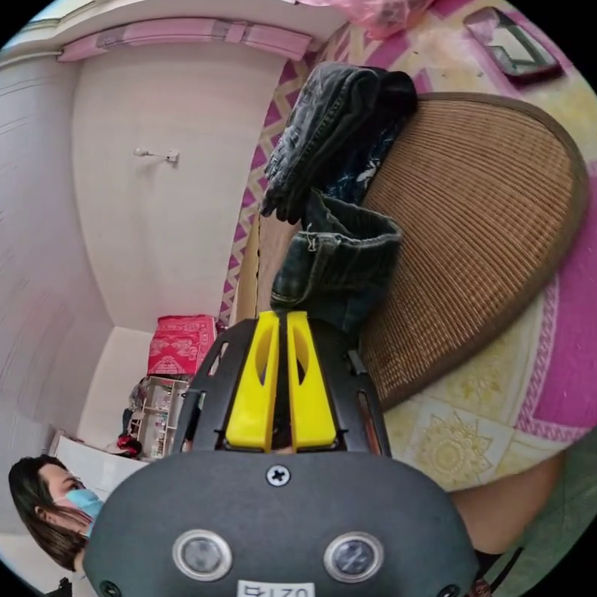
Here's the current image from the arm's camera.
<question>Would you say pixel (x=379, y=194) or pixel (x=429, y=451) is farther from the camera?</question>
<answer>pixel (x=379, y=194)</answer>
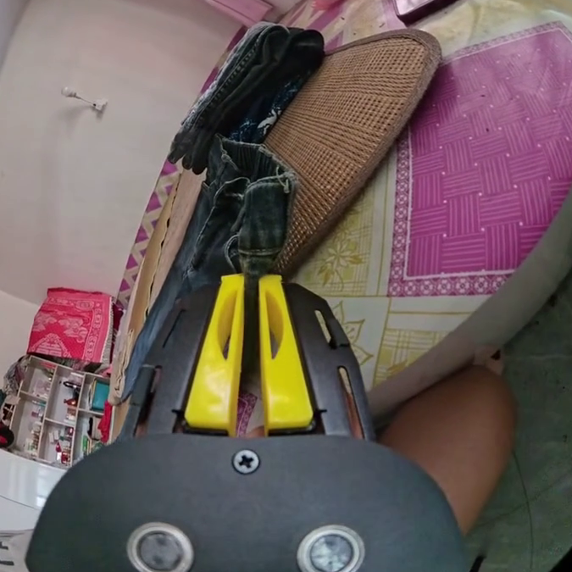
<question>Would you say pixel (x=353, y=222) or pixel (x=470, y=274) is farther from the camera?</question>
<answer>pixel (x=353, y=222)</answer>
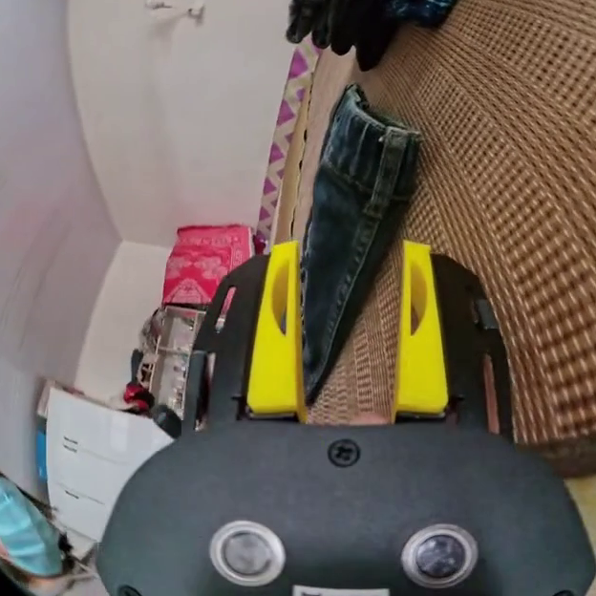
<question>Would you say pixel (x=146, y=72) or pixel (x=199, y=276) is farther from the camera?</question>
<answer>pixel (x=199, y=276)</answer>
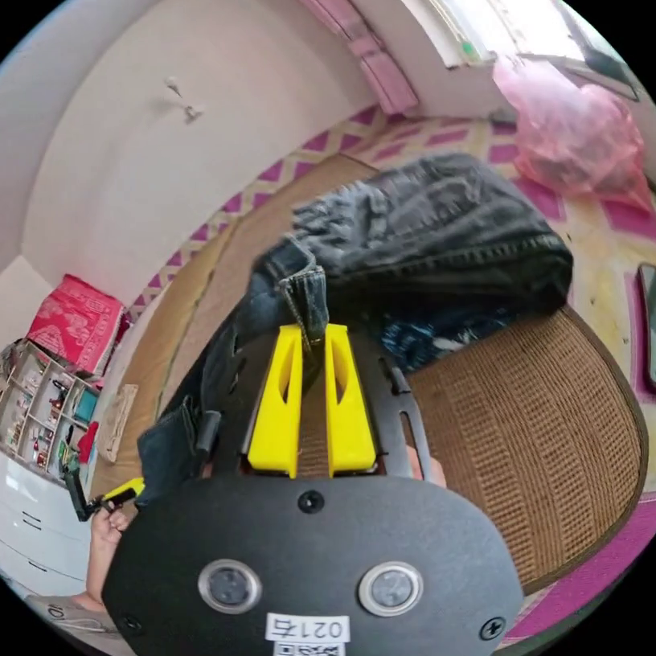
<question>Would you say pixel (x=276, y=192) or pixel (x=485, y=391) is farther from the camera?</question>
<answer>pixel (x=276, y=192)</answer>
